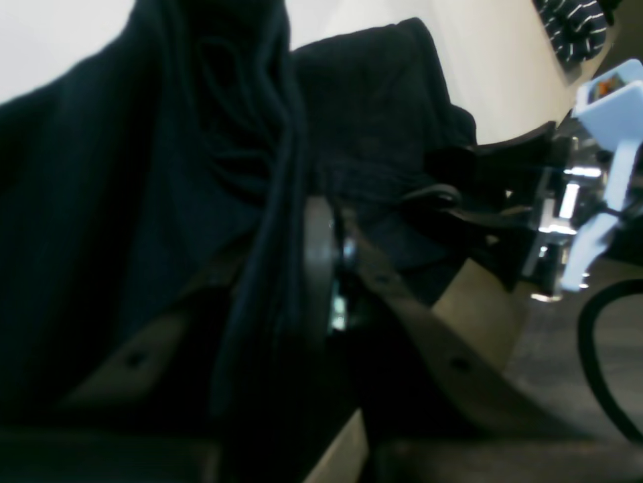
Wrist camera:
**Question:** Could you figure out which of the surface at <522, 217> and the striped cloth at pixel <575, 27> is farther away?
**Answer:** striped cloth at pixel <575, 27>

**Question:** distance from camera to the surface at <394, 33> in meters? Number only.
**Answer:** 0.288

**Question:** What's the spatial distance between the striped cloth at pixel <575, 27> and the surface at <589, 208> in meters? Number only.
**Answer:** 0.699

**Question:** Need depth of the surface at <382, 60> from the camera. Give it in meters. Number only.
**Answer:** 0.275

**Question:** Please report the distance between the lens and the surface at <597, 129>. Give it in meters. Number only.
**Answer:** 0.209

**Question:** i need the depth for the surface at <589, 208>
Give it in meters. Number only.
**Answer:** 0.217

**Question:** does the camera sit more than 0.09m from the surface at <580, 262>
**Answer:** yes

